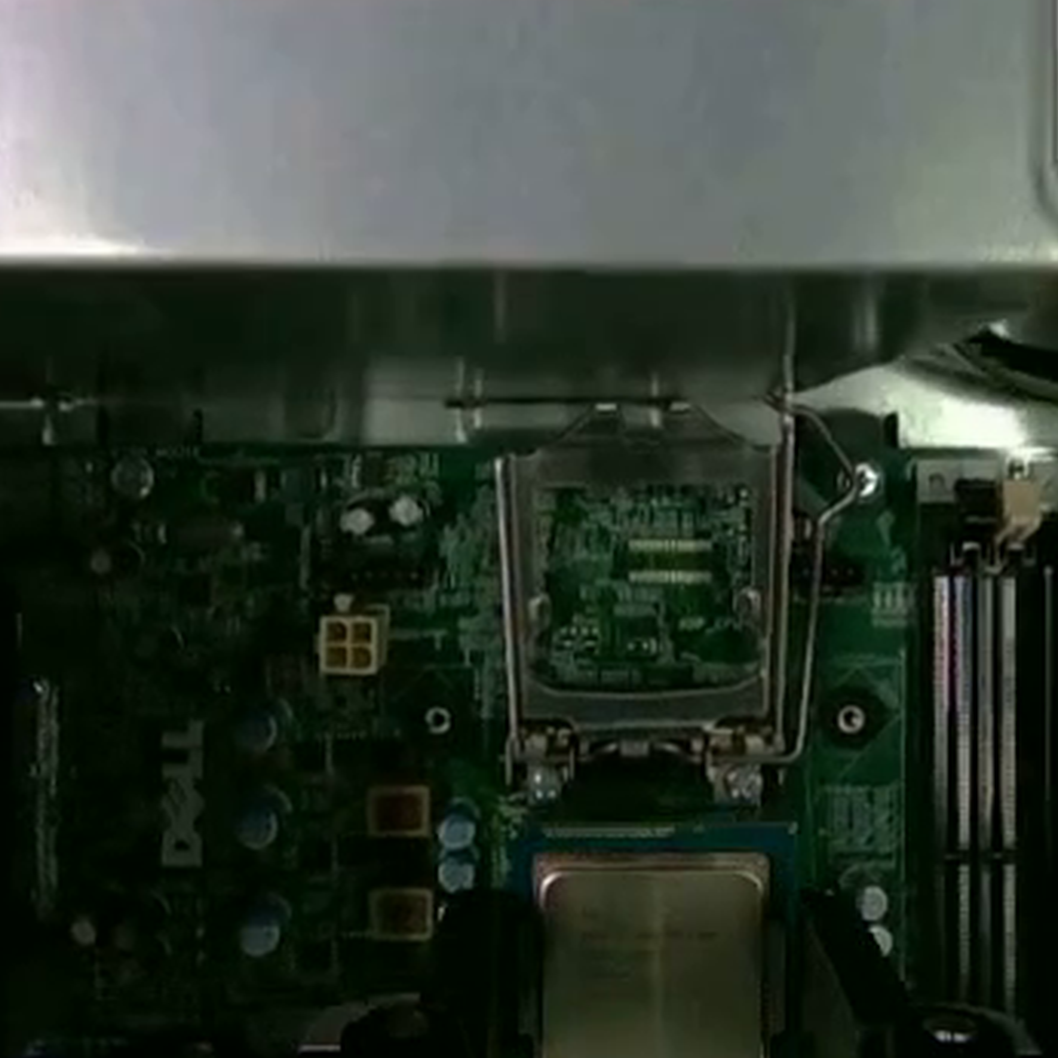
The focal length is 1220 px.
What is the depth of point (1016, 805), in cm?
21.9
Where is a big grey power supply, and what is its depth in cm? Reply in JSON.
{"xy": [375, 108], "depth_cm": 8.1}
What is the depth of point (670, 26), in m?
0.081
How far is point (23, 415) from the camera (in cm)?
22.7
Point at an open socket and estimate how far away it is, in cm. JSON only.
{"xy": [648, 581], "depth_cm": 22.3}
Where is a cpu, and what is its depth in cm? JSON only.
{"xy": [654, 976], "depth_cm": 15.2}
